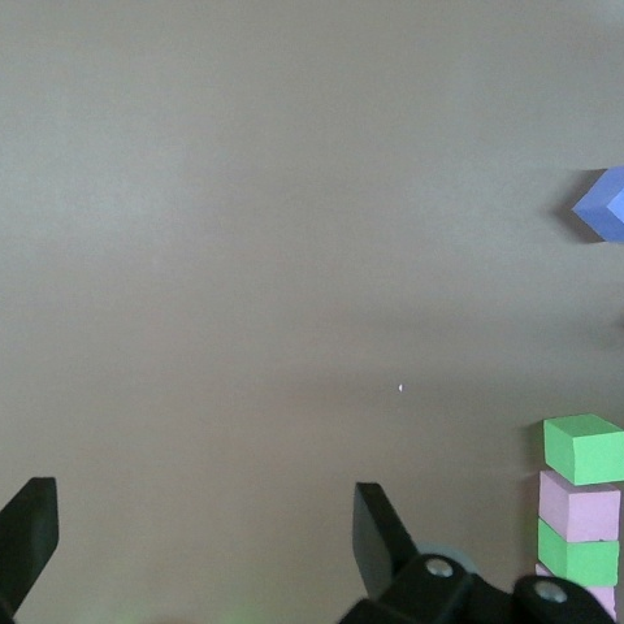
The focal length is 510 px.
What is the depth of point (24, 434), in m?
0.652
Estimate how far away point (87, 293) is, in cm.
62.3
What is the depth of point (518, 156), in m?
0.588
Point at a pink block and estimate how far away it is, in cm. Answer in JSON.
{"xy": [581, 512], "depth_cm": 58.7}
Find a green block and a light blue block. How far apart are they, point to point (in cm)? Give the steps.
Green block: pixel (585, 445), depth ≈ 57.1 cm
Light blue block: pixel (614, 208), depth ≈ 53.3 cm
Difference in the image plane ≈ 26.2 cm
Depth difference = 57.1 - 53.3 = 3.8 cm
Total distance = sqrt(difference in the image plane^2 + depth difference^2) = sqrt(26.2^2 + 3.8^2) = 26.5 cm
